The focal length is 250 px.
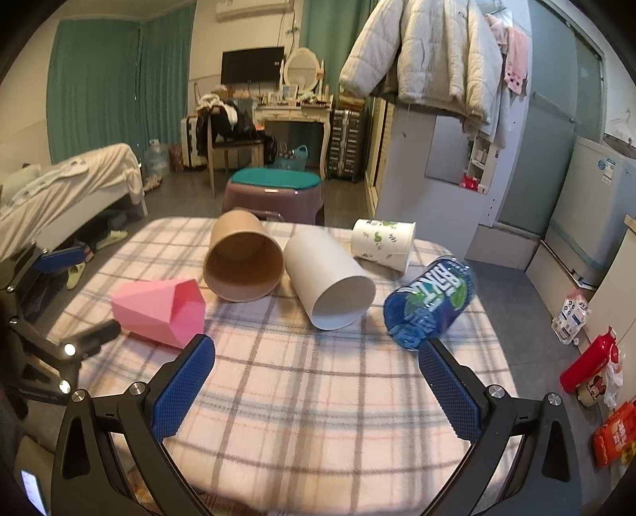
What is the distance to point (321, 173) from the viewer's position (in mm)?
2250

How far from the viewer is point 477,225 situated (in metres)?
1.179

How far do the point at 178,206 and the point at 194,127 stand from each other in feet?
3.737

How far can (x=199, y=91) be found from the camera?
215.8 centimetres

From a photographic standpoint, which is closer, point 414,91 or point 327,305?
point 327,305

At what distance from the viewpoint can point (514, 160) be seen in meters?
0.929

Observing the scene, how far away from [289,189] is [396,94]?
623 millimetres

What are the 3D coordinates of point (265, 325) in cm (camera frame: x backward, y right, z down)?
(-24.6, -5.4, 6.1)

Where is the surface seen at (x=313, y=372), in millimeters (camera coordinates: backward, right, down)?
(-206, -4, 96)

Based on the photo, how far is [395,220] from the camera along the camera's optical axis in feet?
4.102

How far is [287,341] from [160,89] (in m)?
3.759

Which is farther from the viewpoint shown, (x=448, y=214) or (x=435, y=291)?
(x=448, y=214)

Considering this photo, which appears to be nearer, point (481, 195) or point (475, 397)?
point (475, 397)

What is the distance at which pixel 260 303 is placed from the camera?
0.885 ft

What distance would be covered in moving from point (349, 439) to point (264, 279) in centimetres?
19.9

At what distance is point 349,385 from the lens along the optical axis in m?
0.198

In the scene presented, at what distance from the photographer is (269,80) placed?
79.95 inches

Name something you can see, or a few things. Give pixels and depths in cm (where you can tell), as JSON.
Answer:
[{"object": "pink faceted cup", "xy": [158, 312], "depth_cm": 17.5}, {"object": "plaid-covered table", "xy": [301, 397], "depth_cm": 18.5}, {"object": "blue printed cup", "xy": [431, 303], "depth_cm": 19.4}, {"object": "brown paper cup", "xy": [242, 261], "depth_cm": 32.5}, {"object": "fridge", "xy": [592, 206]}, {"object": "red bottle", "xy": [588, 361]}]
